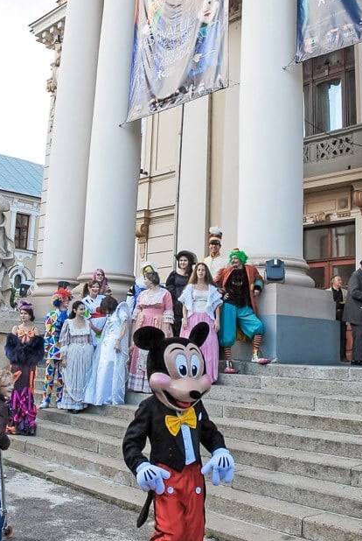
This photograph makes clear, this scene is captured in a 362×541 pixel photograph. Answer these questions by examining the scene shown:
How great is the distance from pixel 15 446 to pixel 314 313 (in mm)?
4430

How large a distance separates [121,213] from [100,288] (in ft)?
9.81

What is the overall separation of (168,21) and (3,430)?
8913 mm

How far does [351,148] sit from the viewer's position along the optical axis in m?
13.3

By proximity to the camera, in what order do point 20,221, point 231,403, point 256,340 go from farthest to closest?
1. point 20,221
2. point 256,340
3. point 231,403

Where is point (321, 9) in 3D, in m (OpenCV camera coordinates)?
(2.04, -3.78, 8.74)

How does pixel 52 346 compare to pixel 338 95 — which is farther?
pixel 338 95

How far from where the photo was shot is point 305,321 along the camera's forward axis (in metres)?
8.70

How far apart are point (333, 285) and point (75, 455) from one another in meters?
5.94

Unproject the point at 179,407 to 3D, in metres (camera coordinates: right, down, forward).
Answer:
(-0.01, 0.77, 3.53)

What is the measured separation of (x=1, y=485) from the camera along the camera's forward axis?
4.51m

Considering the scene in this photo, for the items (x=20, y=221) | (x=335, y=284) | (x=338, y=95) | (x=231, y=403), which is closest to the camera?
(x=231, y=403)

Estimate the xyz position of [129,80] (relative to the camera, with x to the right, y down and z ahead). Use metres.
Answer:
(-1.03, -3.82, 12.18)

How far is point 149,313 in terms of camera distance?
8.42 meters

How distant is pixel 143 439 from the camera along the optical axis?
3543 millimetres

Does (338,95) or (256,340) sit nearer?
(256,340)

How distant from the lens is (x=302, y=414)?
6076 millimetres

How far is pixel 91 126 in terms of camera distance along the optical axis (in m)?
13.5

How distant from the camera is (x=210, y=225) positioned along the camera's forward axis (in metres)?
16.3

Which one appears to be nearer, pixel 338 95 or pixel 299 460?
pixel 299 460

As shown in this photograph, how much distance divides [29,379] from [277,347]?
3.34 meters

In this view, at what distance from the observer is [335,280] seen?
426 inches

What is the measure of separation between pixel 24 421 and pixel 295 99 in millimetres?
6027
